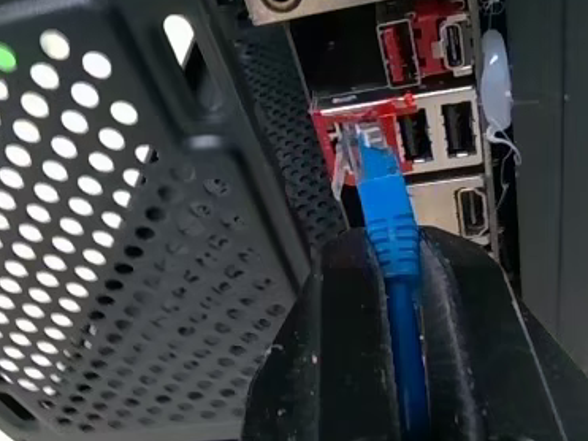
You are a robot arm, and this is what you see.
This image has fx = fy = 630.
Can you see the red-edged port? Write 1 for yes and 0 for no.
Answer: 1
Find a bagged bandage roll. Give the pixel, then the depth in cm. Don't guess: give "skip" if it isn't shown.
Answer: skip
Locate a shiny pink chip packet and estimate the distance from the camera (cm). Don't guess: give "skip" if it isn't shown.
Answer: skip
